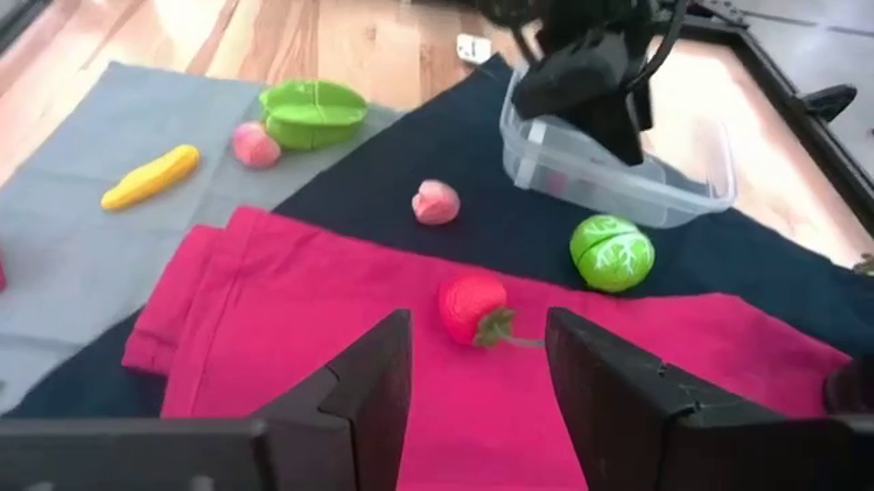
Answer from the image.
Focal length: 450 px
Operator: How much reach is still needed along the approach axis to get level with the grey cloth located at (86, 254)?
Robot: 134 mm
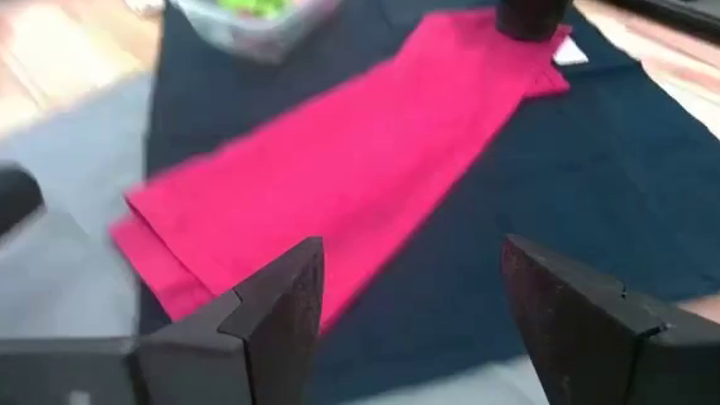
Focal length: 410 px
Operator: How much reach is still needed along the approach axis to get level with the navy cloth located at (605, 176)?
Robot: 195 mm
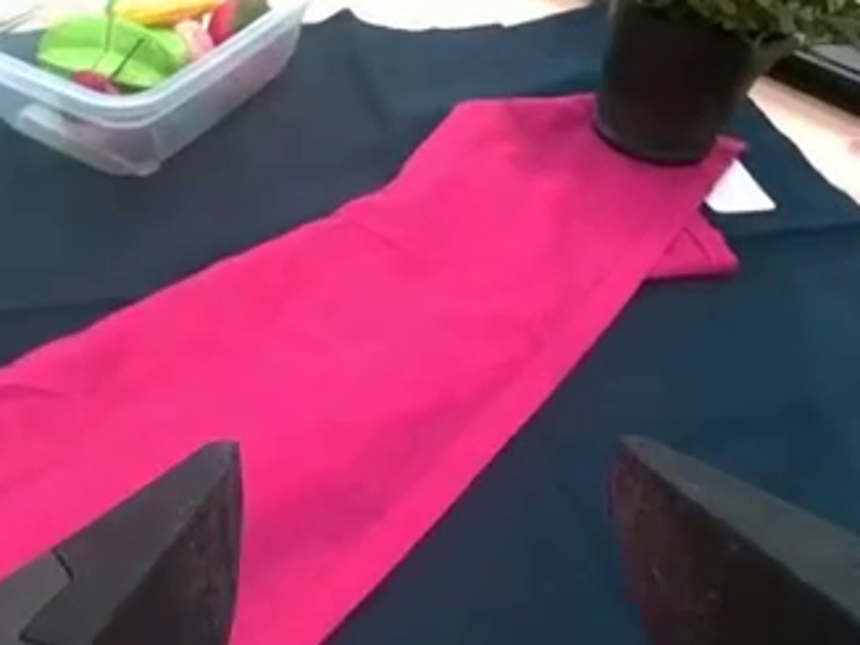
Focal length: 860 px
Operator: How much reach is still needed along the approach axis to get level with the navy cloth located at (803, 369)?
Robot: 222 mm
